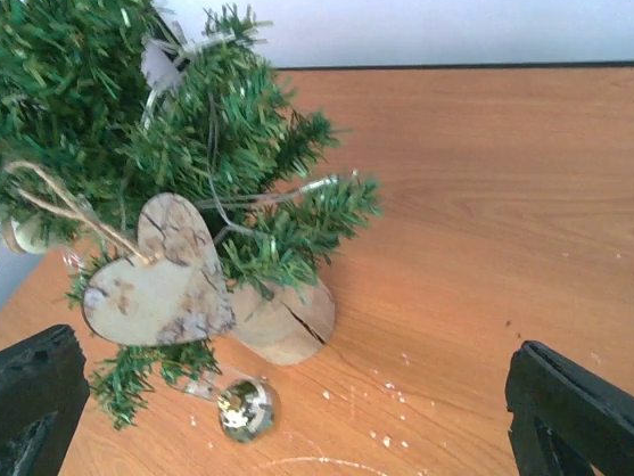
(1) Relative to the brown wooden ornament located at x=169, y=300, is steering to the left a move away from or toward it?
Solution: toward
(2) Would the centre of the photo get closer to the brown wooden ornament if the brown wooden ornament were nudged slightly leftward?
Solution: no
